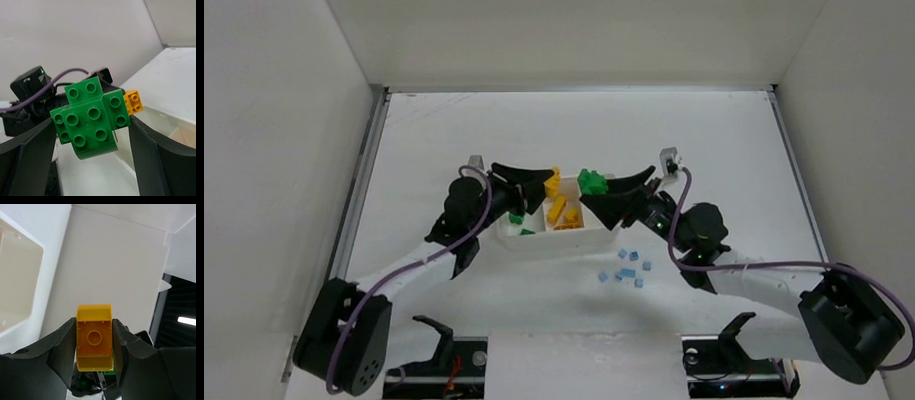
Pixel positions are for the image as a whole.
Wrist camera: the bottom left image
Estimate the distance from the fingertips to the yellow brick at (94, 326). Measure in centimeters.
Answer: Looks like 1.4 centimetres.
